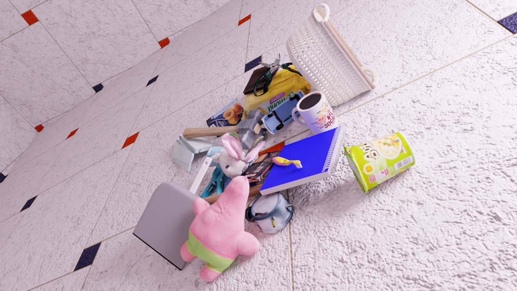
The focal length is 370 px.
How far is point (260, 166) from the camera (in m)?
0.918
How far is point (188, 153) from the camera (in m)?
1.208
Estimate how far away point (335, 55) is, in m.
0.883
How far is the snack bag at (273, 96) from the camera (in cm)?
117.5
